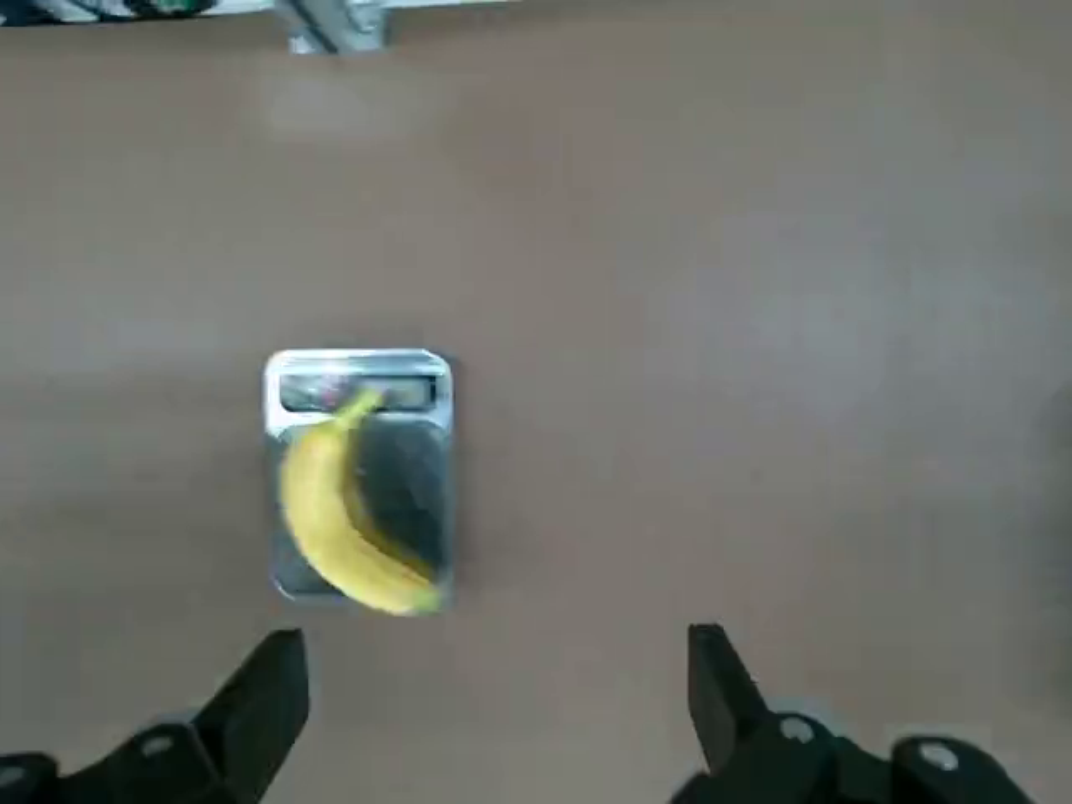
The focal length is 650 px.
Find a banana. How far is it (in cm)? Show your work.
Location: (374, 570)
Edges: (322, 422), (378, 608)
Size in pixels = √((378 - 322)² + (608 - 422)²) = 194 px
Physical size ≈ 14.5 cm
Depth = focal length · physical size / size in pixels = 650 · 14.5 / 194 = 48.6 cm
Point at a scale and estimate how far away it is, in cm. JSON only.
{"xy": [404, 461], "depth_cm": 51.5}
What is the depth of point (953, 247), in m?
0.508
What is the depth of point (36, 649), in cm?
56.4
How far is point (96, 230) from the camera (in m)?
0.555
